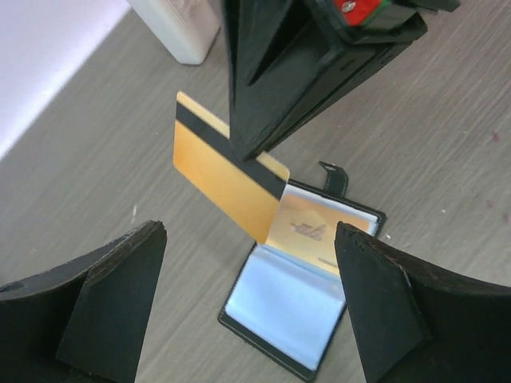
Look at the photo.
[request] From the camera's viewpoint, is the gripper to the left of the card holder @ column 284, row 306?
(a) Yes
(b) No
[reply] a
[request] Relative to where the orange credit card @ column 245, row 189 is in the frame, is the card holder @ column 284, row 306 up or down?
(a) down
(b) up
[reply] a
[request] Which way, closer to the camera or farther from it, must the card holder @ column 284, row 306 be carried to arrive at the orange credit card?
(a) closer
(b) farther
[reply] a
